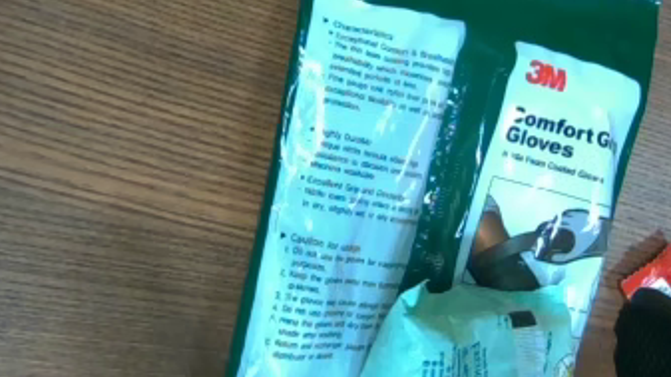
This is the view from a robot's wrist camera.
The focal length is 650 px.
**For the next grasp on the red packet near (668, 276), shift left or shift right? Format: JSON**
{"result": "right"}

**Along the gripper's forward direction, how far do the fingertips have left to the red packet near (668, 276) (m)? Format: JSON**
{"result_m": 0.123}

